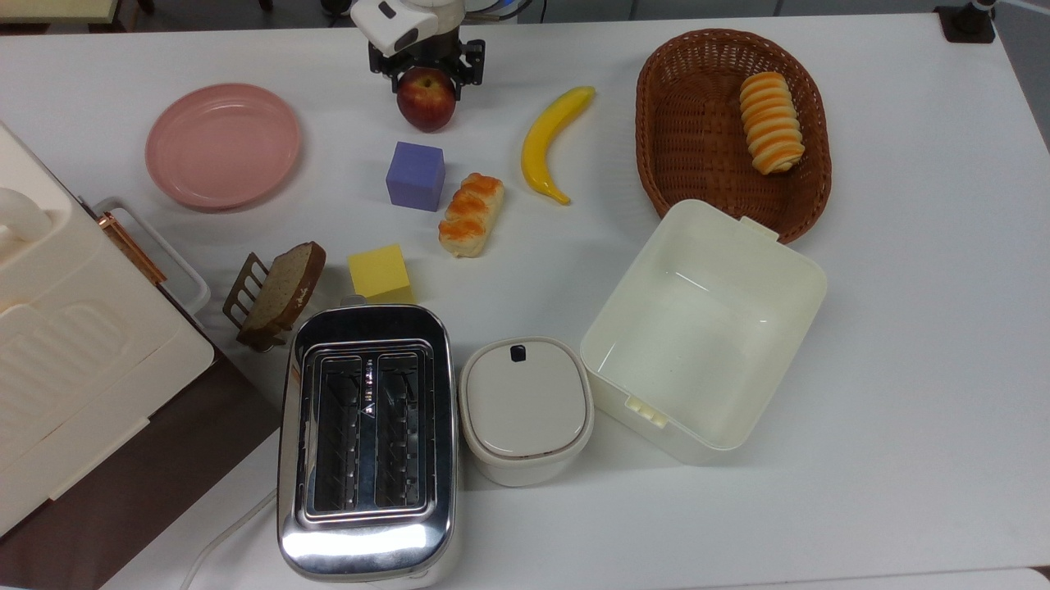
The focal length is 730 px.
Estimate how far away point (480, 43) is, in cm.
90.8
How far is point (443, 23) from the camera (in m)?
0.81
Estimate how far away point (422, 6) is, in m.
0.78
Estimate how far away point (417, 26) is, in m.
0.79
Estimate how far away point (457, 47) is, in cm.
89.6
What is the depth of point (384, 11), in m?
0.78
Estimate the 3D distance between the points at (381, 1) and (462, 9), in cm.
8.8
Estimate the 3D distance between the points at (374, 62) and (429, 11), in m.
0.17
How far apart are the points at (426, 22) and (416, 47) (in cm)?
6.7
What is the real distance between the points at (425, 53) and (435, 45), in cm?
1.9
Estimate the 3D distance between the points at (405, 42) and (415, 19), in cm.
3.0
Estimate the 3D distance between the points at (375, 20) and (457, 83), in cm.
19.1
